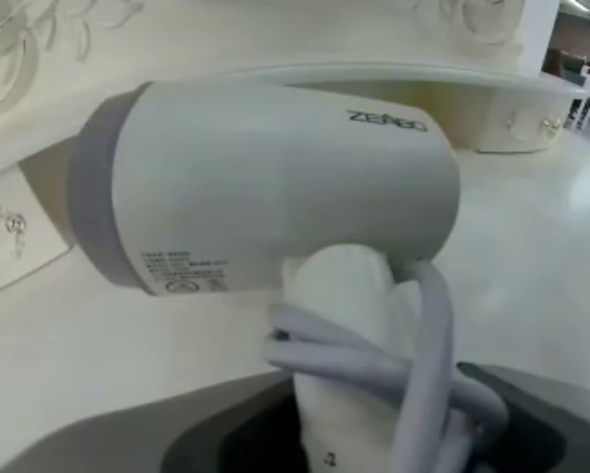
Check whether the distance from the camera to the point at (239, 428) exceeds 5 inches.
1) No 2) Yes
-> 1
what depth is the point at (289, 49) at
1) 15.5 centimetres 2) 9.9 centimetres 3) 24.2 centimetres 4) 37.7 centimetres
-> 3
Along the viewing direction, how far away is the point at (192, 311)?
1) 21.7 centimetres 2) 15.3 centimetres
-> 2
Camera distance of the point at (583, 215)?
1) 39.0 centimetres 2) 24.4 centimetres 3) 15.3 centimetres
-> 3
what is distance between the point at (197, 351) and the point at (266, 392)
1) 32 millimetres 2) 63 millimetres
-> 2
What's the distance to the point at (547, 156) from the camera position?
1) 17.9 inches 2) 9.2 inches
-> 2
